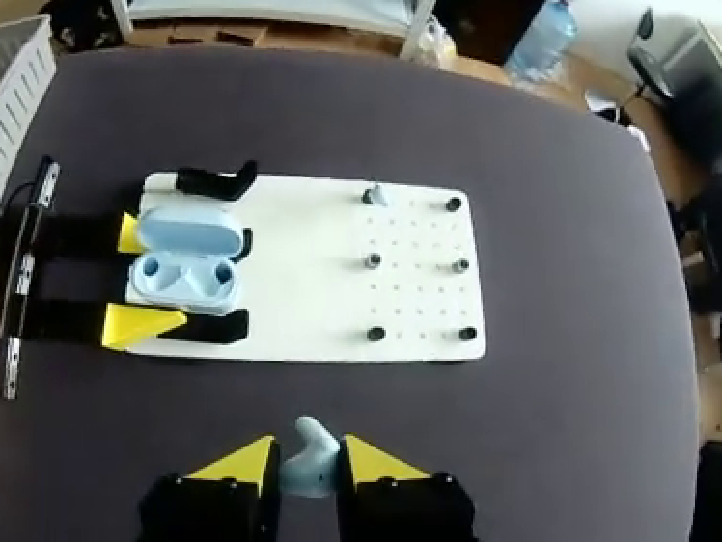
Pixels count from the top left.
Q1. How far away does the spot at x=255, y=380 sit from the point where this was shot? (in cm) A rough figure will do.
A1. About 29 centimetres

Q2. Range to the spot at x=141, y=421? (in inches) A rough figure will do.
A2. About 10 inches

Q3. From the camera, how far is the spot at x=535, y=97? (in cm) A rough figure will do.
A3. About 48 centimetres

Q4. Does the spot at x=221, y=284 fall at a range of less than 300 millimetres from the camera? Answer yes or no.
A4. Yes

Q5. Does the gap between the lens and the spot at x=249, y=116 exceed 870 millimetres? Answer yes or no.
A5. No

